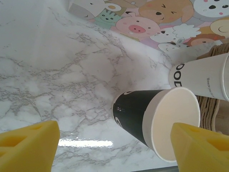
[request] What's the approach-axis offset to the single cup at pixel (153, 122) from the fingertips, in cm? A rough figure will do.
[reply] 4
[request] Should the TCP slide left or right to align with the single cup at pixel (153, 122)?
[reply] right
